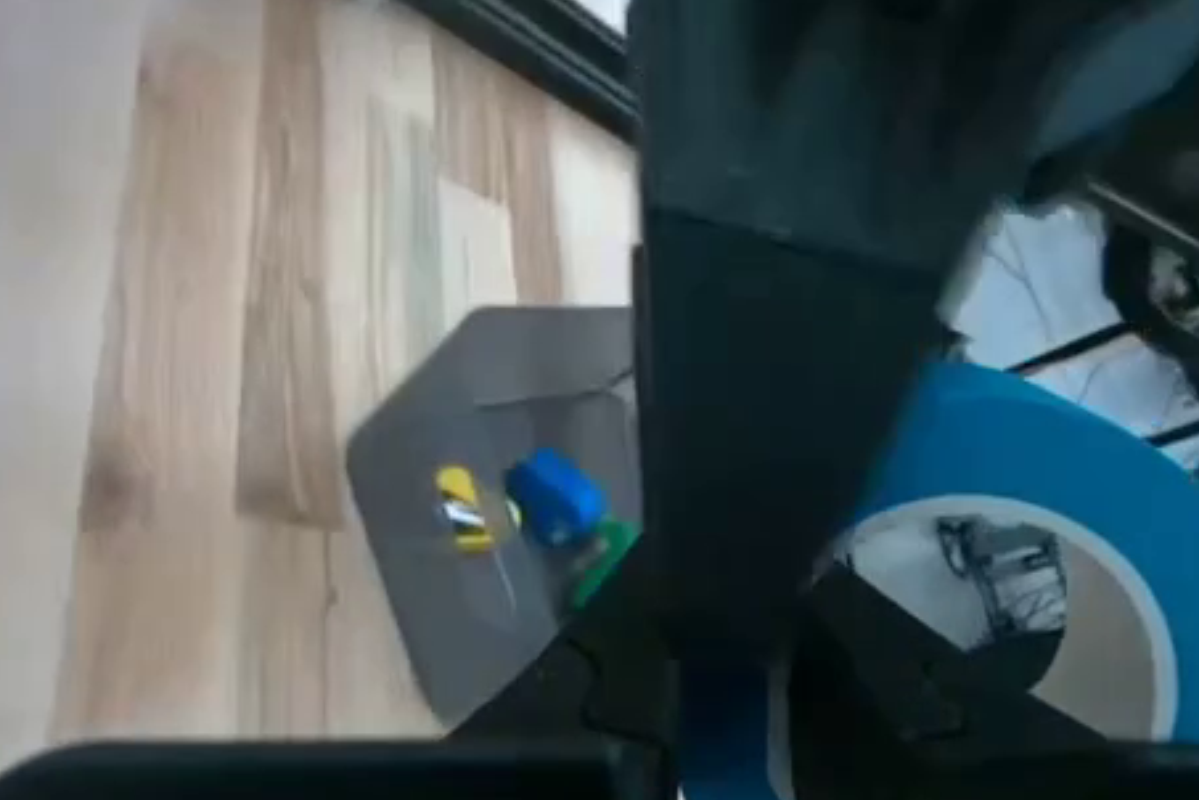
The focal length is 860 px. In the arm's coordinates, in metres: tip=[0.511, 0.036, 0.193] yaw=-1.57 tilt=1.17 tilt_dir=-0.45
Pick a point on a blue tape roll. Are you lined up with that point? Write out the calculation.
Blue tape roll: pixel (999, 441)
Going straight down, the gripper lands at: (724, 567)
Error right in the picture: about -0.007 m, after correcting for the viewing angle (in raw pixels, the point is right of the landing spot)
Error up in the picture: about -0.003 m
Picture right, in the arm's axes = (cos(yaw), sin(yaw)) = (cos(-1.57), sin(-1.57)) = (0.001, -1.000)
Picture up, in the arm's axes = (-sin(yaw), cos(yaw)) = (1.000, 0.001)
Move = error right * picture right + error up * picture up = -0.007 * (0.001, -1.000) + (-0.003) * (1.000, 0.001) = (-0.003, 0.007) m
Target = tip + move = (0.511, 0.036) + (-0.003, 0.007) = (0.508, 0.043) m
Distance to move = sqrt((-0.003)^2 + 0.007^2) = 0.008 m
Lined up (within 0.02 m)? 0.008 < 0.02, so yes
